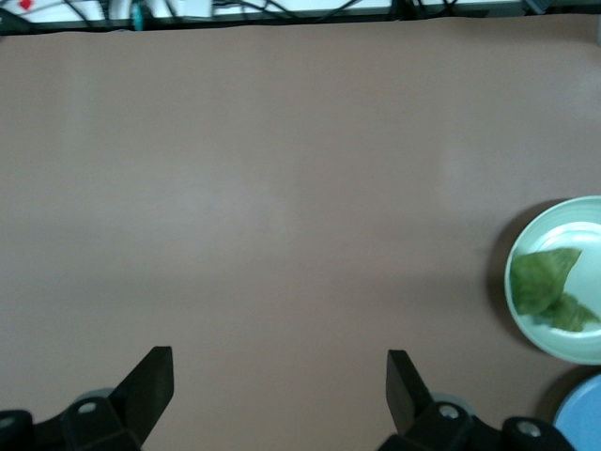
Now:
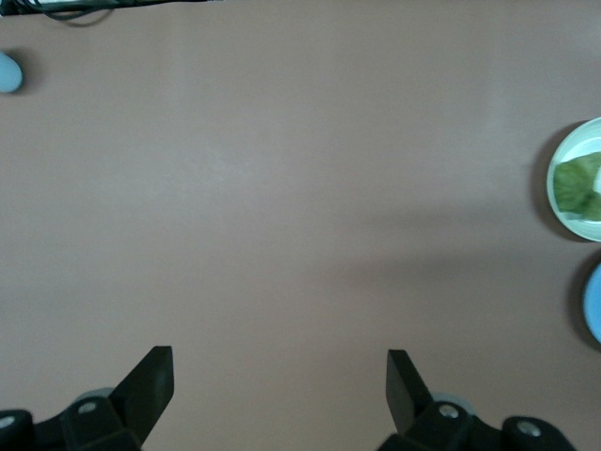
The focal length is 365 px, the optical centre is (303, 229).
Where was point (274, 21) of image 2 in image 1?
[179, 55]
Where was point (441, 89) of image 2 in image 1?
[375, 148]
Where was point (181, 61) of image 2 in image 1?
[72, 96]
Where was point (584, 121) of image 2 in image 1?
[558, 201]
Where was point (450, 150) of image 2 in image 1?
[382, 224]
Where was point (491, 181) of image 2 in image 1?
[434, 267]
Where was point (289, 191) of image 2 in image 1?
[184, 258]
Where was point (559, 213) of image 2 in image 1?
[517, 317]
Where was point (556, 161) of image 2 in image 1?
[517, 250]
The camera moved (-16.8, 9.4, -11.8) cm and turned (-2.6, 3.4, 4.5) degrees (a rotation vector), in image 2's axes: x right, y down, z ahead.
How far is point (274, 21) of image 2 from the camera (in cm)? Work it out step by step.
Match in image 1: (179, 55)
Lens distortion: small
With the camera's turn undone = (179, 55) rotated by (2.6, -3.4, -4.5) degrees = (136, 41)
Disparity in x = 136 − 274 = -138 px
Pixels from centre = 136 − 303 = -167 px
Depth = (focal length × move right − pixels from centre × move ahead) / disparity = (365 × (-16.8) − (-167) × (-11.8)) / (-138) = (-6132 − 1970.6) / (-138) = -8102.6 / (-138) = 58.7 cm
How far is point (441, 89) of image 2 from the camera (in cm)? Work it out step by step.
Match in image 1: (375, 148)
Lens distortion: small
With the camera's turn undone = (375, 148) rotated by (2.6, -3.4, -4.5) degrees = (346, 127)
Disparity in x = 346 − 441 = -95 px
Pixels from centre = 346 − 303 = 43 px
Depth = (focal length × move right − pixels from centre × move ahead) / disparity = (365 × (-16.8) − 43 × (-11.8)) / (-95) = (-6132 − (-507.4)) / (-95) = -5624.6 / (-95) = 59.2 cm
